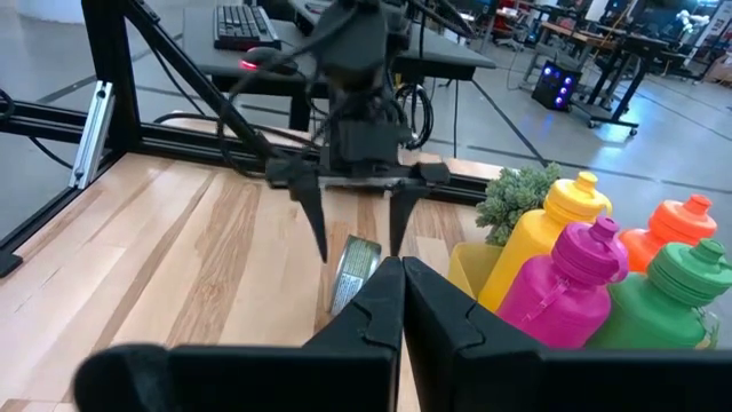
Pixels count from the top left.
1. hey which is further back, pixel [697, 188] or pixel [570, 60]
Reply in plain English.
Pixel [570, 60] is more distant.
2. Is pixel [209, 323] located more distant from the camera compared to pixel [566, 330]?
yes
3. Identify whichever of pixel [530, 295] and pixel [641, 41] lies farther from the camera. Reply in plain English.
The farther one is pixel [641, 41].
